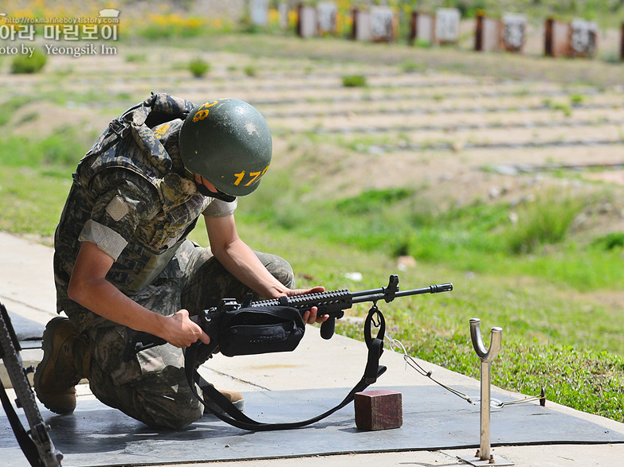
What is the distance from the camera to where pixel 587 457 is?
741cm

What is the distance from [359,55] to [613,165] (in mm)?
38043

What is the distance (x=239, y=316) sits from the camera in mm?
7595

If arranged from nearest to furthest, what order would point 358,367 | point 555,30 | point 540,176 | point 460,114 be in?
1. point 358,367
2. point 540,176
3. point 460,114
4. point 555,30

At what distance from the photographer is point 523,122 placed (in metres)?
41.0

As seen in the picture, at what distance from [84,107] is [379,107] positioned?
6.97m

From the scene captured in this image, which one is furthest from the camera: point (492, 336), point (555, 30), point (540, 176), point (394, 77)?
point (555, 30)

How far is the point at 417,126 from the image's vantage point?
3974 cm

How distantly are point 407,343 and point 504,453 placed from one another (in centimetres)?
379

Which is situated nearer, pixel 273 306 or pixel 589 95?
pixel 273 306

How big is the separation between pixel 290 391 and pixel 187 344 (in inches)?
72.9

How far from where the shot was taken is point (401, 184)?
30.0 metres

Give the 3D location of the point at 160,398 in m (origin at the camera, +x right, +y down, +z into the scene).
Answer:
(-0.59, 0.64, 7.63)

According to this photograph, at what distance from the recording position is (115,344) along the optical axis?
7.60 m

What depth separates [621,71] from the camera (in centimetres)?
6000

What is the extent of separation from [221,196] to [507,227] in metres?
18.3

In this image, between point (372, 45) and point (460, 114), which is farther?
point (372, 45)

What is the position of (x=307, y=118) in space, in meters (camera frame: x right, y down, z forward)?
(-0.10, -2.46, 41.88)

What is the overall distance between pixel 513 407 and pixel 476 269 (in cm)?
1450

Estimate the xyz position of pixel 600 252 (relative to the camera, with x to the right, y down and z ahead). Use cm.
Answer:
(347, 23, 2369)

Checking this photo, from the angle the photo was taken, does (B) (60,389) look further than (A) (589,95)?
No

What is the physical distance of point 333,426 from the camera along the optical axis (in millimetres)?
8062

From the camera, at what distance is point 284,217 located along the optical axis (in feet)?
91.0
